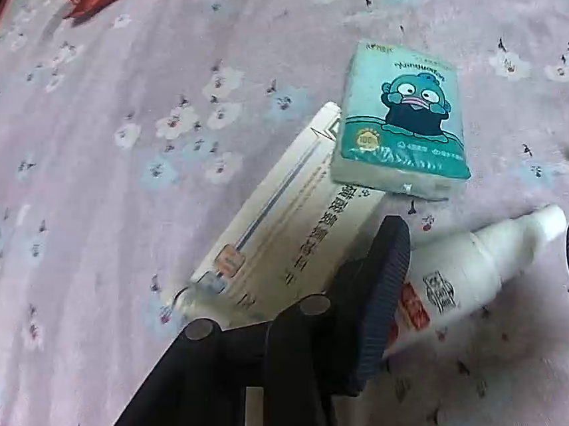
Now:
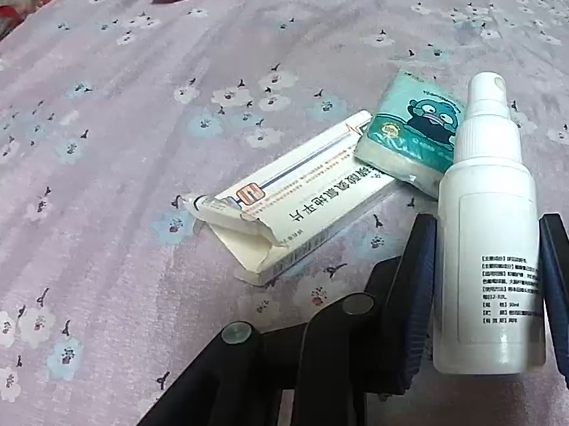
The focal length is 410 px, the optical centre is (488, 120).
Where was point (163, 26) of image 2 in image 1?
[88, 51]
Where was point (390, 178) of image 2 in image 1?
[381, 193]
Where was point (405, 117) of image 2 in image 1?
[382, 114]
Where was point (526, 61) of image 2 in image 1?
out of view
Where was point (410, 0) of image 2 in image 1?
out of view
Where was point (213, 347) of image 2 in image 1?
on the gripper
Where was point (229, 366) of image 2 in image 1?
on the gripper
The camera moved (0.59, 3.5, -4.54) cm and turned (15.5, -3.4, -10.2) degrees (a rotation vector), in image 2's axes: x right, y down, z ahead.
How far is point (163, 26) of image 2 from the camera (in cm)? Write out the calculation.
Match in image 1: (88, 51)
Lens distortion: too large to triangulate
Depth by eye ≈ 26.3 cm
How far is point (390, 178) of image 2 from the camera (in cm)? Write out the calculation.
Match in image 1: (381, 193)
Lens distortion: small
With the camera's turn undone = (381, 193) rotated by (-15.5, 3.4, 10.2) degrees = (377, 293)
Disparity in y = 293 - 178 = 115 px
Pixels from centre = 293 - 120 = 173 px
Depth = (focal length × move down - pixels from centre × move ahead) / disparity = (410 × 3.5 - 173 × (-4.54)) / 115 = (1435 - (-785.42)) / 115 = 2220.42 / 115 = 19.3 cm
